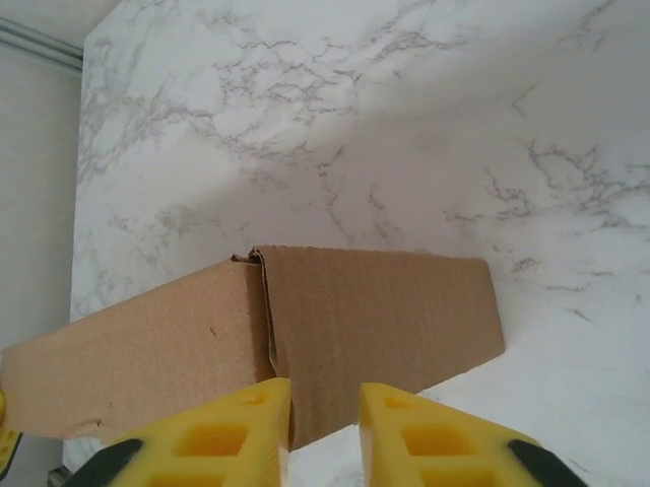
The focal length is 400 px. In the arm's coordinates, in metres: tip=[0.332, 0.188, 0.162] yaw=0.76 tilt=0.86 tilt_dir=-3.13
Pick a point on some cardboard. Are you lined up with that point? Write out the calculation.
Cardboard: at (339, 319)
Spot straight below the gripper: (517, 342)
Error right in the image ≈ -0.012 m
Error up in the image ≈ 0.018 m
Image right, in the arm's axes = (cos(yaw), sin(yaw)) = (cos(0.76), sin(0.76)) = (0.725, 0.689)
Image up, in the arm's axes = (-sin(yaw), cos(yaw)) = (-0.689, 0.725)
Move = error right × image right + error up × image up = -0.012 × (0.725, 0.689) + 0.018 × (-0.689, 0.725) = (-0.021, 0.005) m
New position = tip + move = (0.332, 0.188) + (-0.021, 0.005) = (0.311, 0.193) m
Distance to move = √((-0.021)² + 0.005²) = 0.022 m
Lined up (within 0.02 m)? 0.022 ≥ 0.02, so no
